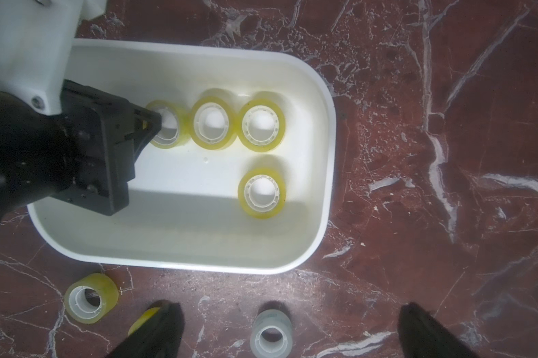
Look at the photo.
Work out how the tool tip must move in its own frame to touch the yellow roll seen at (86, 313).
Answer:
Left: 22.3 cm, down: 14.3 cm and forward: 10.1 cm.
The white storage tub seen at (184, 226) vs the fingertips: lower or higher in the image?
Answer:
Higher.
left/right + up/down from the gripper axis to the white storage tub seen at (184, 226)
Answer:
Left: 11.4 cm and down: 6.0 cm.
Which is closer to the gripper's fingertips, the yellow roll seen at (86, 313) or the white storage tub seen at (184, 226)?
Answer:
The white storage tub.
